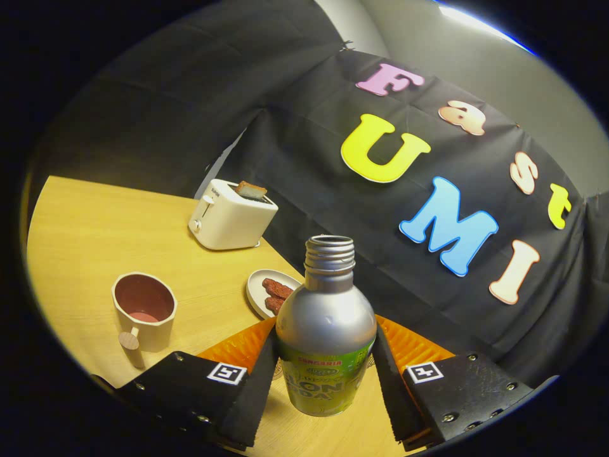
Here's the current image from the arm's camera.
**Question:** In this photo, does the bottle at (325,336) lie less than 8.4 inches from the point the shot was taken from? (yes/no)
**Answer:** yes

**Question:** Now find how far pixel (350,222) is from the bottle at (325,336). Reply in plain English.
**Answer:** Somewhere around 25.8 inches.

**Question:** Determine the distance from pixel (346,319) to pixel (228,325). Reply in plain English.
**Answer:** Close to 11.2 inches.

